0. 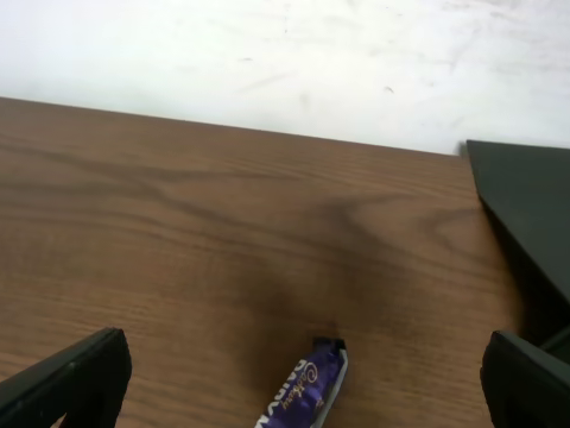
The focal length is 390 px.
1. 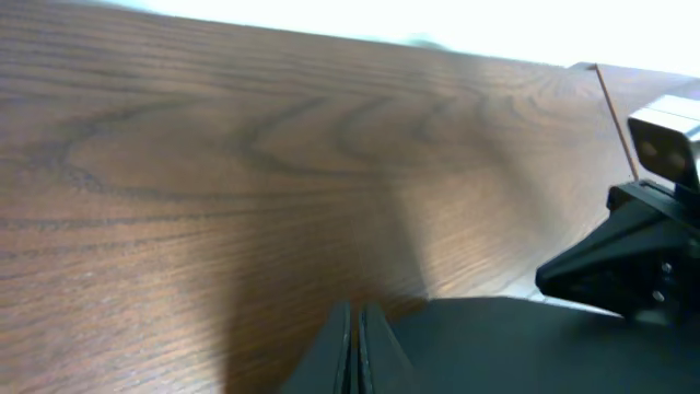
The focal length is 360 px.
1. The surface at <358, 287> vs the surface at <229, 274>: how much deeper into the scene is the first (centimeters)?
5.8
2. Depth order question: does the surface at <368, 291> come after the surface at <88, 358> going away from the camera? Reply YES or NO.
YES.
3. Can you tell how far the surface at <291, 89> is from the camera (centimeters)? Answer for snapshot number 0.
42.5
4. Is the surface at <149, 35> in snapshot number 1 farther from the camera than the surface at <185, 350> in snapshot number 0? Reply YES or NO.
NO.
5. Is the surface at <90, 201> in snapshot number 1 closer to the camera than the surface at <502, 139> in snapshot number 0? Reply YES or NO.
YES.
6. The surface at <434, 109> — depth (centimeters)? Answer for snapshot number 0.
40.7
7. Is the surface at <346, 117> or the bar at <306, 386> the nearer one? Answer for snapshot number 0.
bar at <306, 386>
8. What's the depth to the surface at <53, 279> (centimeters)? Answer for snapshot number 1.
18.6
